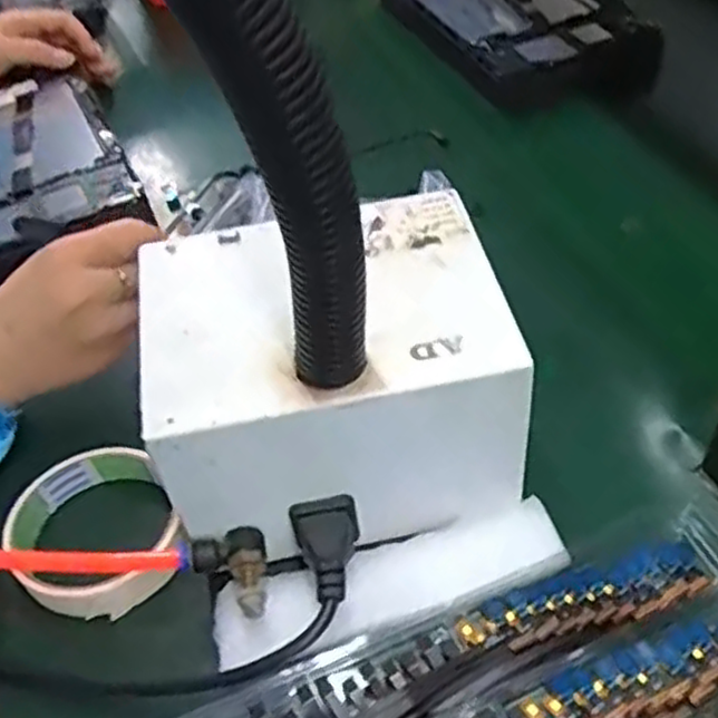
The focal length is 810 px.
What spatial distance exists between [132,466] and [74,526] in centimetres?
4.3

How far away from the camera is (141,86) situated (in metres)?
0.74

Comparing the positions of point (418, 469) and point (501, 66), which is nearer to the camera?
point (418, 469)

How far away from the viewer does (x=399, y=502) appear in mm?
364

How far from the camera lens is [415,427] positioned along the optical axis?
330mm

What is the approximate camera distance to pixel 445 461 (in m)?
0.35

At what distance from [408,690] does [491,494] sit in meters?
0.10

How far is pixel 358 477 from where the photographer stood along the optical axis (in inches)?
13.76

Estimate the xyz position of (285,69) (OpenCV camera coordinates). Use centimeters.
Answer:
(-1.9, -7.3, 22.0)

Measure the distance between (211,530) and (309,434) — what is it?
7.1 cm

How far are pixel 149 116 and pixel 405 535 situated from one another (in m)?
0.50

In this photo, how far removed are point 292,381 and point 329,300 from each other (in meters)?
0.05

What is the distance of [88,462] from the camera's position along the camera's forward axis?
425 millimetres

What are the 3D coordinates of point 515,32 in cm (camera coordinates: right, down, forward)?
(12.3, -25.2, 66.6)

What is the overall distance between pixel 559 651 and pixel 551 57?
47.3 centimetres

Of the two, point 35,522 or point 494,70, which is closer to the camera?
point 35,522

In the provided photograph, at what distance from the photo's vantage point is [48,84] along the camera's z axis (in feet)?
2.13

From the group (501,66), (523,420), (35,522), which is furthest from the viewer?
(501,66)

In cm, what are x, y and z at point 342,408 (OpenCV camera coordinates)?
(-0.6, 2.0, 31.6)

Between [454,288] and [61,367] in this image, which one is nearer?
[454,288]

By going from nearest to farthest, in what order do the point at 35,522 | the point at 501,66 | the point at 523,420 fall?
1. the point at 523,420
2. the point at 35,522
3. the point at 501,66

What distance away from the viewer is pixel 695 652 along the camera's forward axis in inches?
12.57

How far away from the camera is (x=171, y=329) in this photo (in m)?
0.35
